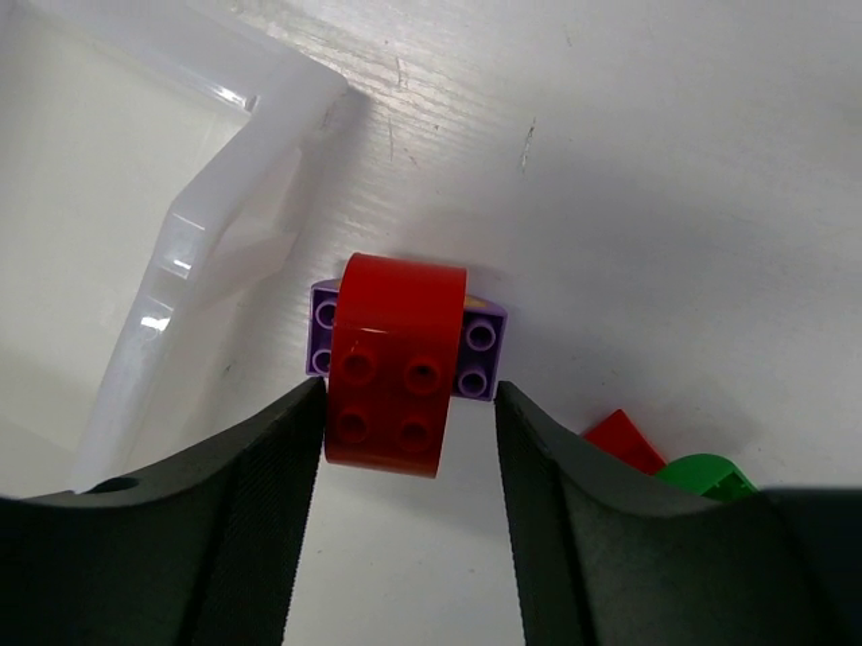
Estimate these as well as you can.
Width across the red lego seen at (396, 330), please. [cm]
About 3.1 cm
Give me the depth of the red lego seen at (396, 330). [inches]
About 5.1 in
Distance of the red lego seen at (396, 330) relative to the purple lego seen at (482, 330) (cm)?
About 4.6 cm
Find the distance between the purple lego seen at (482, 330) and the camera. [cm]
About 16.9 cm
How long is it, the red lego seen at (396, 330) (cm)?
About 5.6 cm
